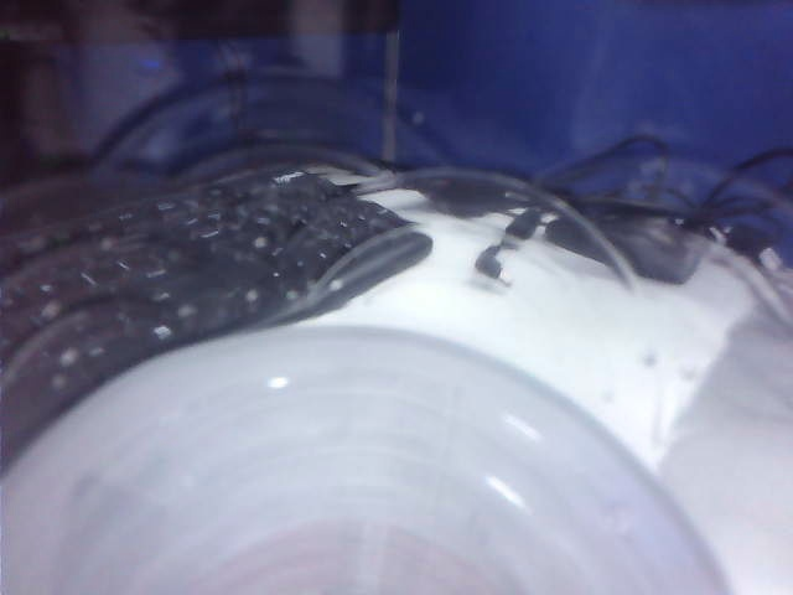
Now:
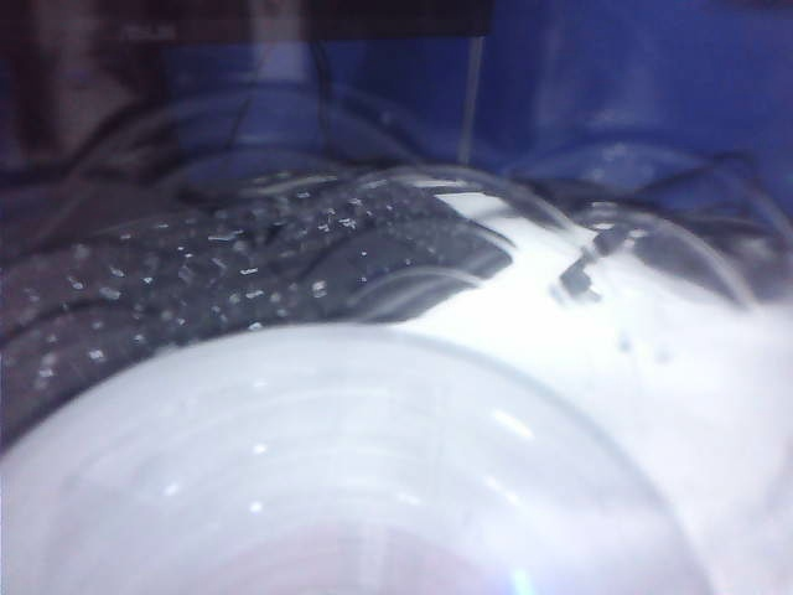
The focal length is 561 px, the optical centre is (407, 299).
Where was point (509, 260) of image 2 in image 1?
[430, 248]
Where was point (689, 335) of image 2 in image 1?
[599, 313]
